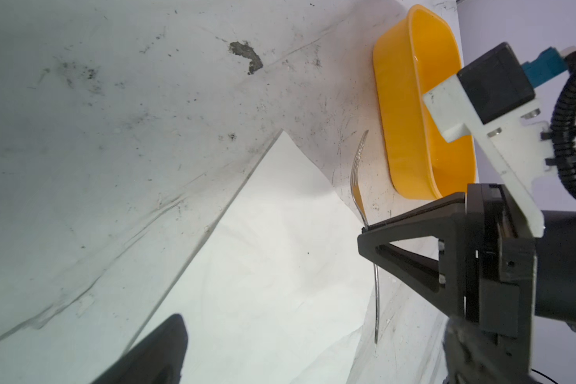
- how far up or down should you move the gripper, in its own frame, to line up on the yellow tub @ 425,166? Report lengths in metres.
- Down by 0.038 metres
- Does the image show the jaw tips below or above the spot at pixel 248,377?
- Above
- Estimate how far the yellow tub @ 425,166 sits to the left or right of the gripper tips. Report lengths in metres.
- Right by 0.131 metres
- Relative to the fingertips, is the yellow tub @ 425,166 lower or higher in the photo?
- Higher
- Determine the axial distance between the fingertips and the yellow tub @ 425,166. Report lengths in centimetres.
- Roughly 22.6 centimetres
